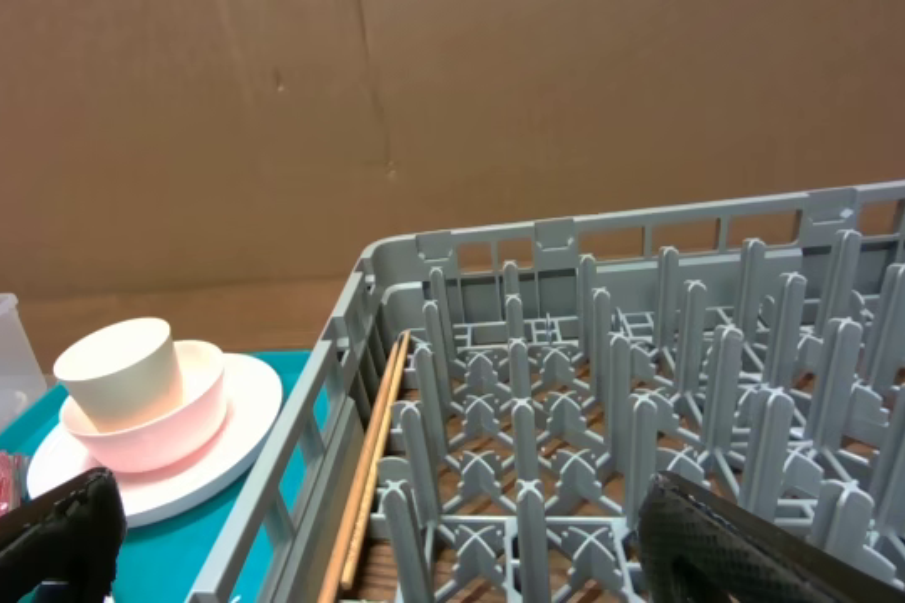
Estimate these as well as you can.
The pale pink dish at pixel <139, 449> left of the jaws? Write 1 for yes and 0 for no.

1

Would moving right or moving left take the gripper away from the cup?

right

